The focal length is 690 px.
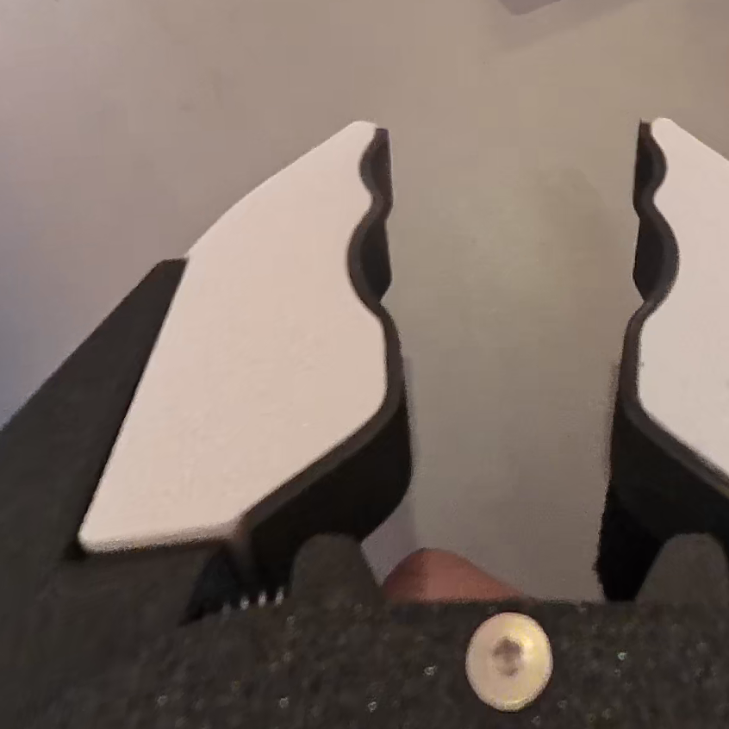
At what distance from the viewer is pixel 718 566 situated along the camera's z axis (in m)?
0.059

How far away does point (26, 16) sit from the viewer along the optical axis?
0.245 metres

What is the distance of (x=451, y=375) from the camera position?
18.7cm

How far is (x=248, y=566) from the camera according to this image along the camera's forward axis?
7.3 centimetres

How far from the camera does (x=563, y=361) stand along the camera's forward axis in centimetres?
18.3

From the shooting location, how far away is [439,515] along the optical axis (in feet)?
0.589

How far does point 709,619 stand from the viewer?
0.054 meters
